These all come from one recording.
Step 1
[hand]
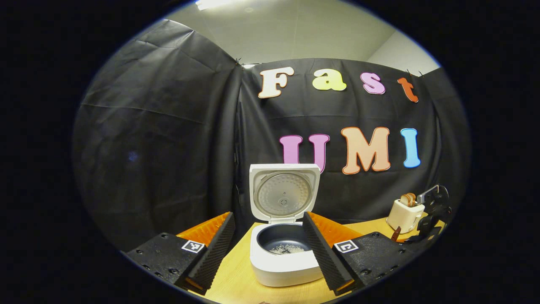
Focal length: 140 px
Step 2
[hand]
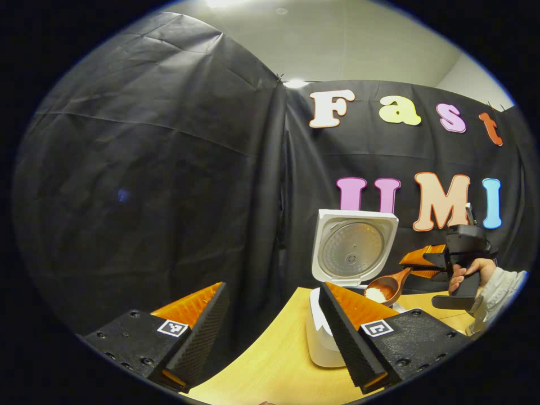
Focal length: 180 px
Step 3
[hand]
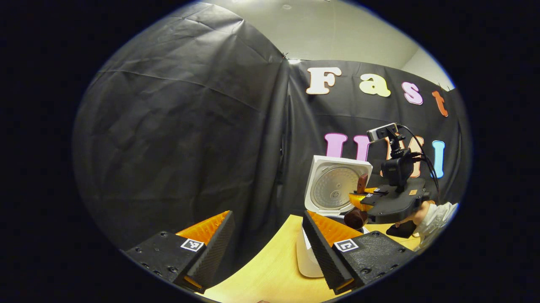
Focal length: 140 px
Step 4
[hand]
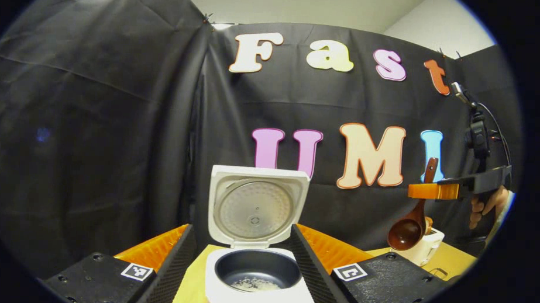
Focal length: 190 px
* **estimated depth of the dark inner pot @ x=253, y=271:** 17 in
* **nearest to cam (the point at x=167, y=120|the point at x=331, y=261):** the point at x=331, y=261
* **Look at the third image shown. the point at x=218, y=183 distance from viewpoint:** 18 in
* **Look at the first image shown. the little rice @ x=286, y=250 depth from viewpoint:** 15 in
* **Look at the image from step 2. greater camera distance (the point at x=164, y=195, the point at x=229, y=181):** the point at x=229, y=181
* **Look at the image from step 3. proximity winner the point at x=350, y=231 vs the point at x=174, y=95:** the point at x=350, y=231
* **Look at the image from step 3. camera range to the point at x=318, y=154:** 34 in
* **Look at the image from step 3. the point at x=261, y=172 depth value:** 29 in
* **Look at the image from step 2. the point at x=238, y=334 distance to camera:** 25 in
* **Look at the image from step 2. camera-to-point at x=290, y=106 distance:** 39 in
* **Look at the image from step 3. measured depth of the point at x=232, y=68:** 16 in
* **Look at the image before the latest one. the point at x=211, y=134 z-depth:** 16 in
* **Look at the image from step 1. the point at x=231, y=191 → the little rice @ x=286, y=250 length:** 20 in
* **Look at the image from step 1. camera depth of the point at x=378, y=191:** 23 in
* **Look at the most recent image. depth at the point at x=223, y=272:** 15 in
